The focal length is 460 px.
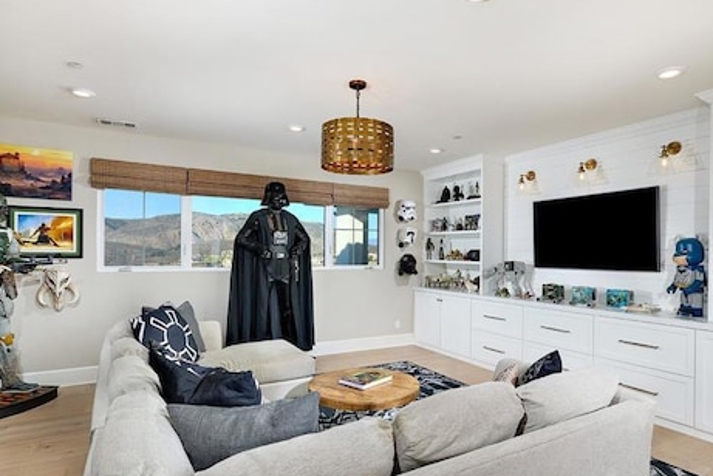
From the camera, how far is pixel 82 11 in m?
2.32

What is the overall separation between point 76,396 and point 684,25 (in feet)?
16.6

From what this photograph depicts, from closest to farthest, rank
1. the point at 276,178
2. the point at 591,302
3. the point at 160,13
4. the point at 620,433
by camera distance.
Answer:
the point at 620,433
the point at 160,13
the point at 591,302
the point at 276,178

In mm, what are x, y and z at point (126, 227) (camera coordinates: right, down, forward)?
(-2286, -91, 4711)

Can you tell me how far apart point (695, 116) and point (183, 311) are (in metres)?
4.41

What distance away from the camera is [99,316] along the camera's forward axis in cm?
451

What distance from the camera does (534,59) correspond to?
2.68 m

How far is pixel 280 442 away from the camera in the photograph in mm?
1316

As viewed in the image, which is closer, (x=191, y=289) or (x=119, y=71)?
(x=119, y=71)

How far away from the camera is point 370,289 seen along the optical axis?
5.87m

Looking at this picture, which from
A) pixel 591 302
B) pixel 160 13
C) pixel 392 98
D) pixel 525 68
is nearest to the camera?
pixel 160 13

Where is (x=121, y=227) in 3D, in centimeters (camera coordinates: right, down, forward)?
(-232, -9, 469)

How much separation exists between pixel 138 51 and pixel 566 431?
9.58ft

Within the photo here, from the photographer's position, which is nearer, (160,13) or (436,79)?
(160,13)

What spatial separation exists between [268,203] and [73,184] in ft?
5.82

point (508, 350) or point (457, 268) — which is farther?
point (457, 268)

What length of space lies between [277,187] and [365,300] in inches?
75.0

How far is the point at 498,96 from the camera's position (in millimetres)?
3312

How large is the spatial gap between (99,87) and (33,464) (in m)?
2.48

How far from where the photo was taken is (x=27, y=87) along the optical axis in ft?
11.2

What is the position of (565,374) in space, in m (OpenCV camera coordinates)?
(0.89, 0.59, 1.89)

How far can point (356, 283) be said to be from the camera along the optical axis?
19.0 ft

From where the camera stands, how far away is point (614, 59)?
2.64m
